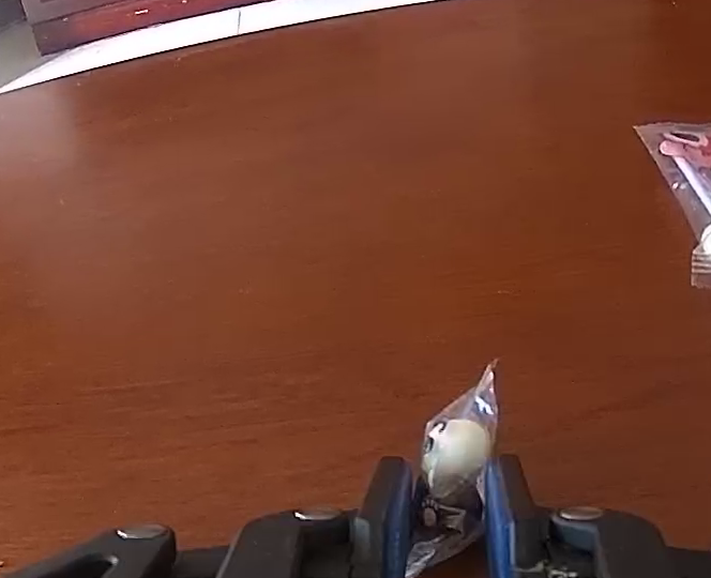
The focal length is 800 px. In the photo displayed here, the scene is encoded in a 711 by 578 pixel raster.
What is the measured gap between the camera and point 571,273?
0.739ft

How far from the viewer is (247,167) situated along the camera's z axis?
300mm

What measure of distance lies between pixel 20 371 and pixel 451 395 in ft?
0.437

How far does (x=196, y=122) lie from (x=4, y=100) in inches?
5.88

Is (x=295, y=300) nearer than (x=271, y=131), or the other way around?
(x=295, y=300)

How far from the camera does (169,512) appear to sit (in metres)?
0.186

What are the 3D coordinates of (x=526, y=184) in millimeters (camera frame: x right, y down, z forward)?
(57, -35, 263)

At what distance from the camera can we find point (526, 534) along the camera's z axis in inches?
4.59

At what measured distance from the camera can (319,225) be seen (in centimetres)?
26.5

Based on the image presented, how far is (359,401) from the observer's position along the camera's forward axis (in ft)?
0.667

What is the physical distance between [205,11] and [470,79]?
1646 millimetres

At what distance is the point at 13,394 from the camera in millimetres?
227

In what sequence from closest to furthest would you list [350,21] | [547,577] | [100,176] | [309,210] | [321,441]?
1. [547,577]
2. [321,441]
3. [309,210]
4. [100,176]
5. [350,21]

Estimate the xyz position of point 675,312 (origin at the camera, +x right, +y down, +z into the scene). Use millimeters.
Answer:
(87, 6, 207)

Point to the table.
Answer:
[238, 218]

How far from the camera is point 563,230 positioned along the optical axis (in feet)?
0.791

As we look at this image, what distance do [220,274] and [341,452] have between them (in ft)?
0.279

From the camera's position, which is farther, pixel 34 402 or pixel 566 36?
pixel 566 36
